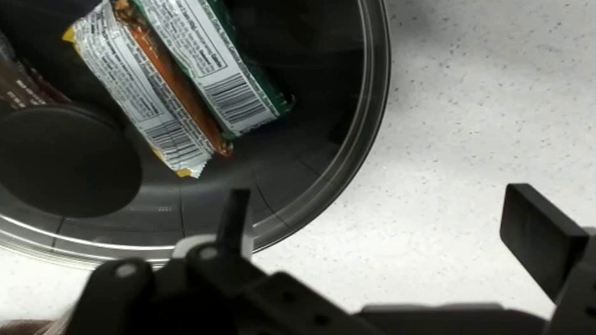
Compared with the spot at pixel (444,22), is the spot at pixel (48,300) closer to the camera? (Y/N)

N

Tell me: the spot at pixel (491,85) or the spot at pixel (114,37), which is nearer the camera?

spot at pixel (114,37)

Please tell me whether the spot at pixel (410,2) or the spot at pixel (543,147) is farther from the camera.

spot at pixel (543,147)

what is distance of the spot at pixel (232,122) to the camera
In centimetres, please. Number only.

28.2

